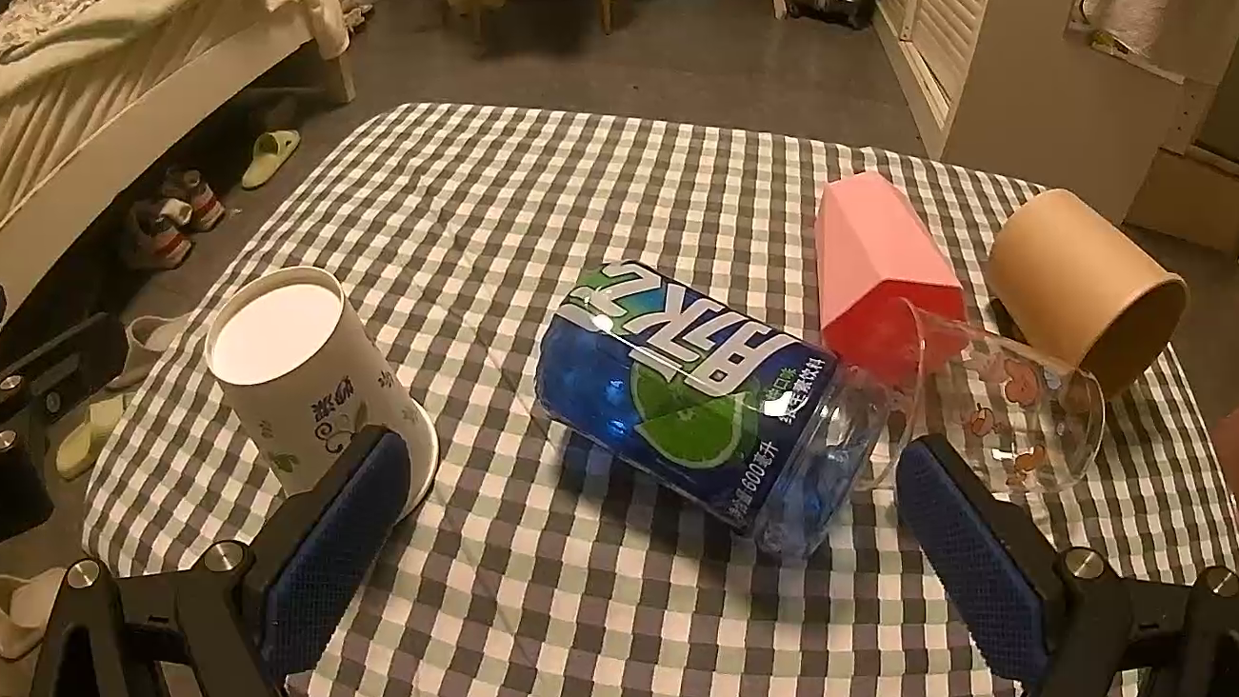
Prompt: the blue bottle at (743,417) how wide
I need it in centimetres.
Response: Measured across, the blue bottle at (743,417) comes to 5.8cm.

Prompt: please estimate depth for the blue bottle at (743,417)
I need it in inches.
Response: Seen from the camera, the blue bottle at (743,417) lies at a depth of 6.3in.

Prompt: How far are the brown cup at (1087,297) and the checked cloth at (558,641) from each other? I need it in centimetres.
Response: The segment joining the brown cup at (1087,297) and the checked cloth at (558,641) has a length of 24.6cm.

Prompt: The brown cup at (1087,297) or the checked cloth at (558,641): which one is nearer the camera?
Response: From the camera's viewpoint, the closer of the brown cup at (1087,297) and the checked cloth at (558,641) is the checked cloth.

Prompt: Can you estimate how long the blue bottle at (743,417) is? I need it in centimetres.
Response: A ruler laid along the blue bottle at (743,417) would read about 10.9cm.

